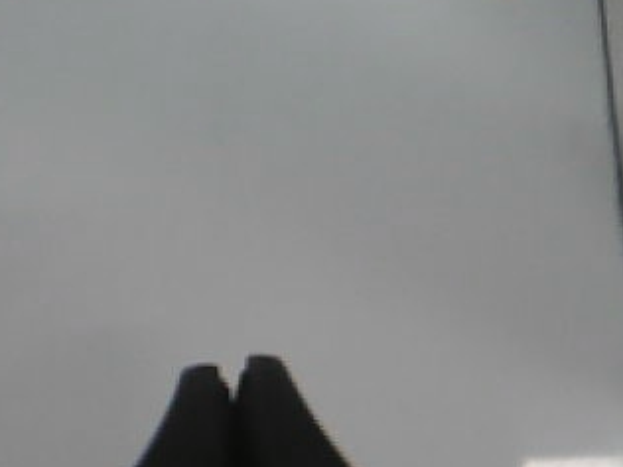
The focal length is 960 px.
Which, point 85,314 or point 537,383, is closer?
point 85,314

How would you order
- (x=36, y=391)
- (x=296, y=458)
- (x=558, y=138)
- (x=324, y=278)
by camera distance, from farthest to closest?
1. (x=558, y=138)
2. (x=324, y=278)
3. (x=36, y=391)
4. (x=296, y=458)

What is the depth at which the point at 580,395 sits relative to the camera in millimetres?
236

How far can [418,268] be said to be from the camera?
23.0 cm

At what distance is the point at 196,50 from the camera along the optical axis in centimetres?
22.3

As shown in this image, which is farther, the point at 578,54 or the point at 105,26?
the point at 578,54

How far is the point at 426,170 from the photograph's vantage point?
23.4cm

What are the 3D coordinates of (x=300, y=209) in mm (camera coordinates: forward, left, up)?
(224, 3, 6)

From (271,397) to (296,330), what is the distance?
116mm

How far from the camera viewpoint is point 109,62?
0.22 metres

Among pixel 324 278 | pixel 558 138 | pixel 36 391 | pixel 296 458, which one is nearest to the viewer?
pixel 296 458

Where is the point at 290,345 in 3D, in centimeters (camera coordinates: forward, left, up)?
(22.0, 0.5, -2.5)

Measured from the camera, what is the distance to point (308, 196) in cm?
22.5

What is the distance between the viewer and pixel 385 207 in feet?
0.75

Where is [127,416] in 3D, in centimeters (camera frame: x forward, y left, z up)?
(20.8, 4.0, -3.9)

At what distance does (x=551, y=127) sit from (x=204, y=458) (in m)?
0.18

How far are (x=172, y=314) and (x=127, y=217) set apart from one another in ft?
0.08

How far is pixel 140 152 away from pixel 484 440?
0.333 ft

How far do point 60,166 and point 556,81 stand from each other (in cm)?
12.6

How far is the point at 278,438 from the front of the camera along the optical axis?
95mm

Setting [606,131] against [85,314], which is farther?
[606,131]

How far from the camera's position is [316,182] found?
0.742 ft
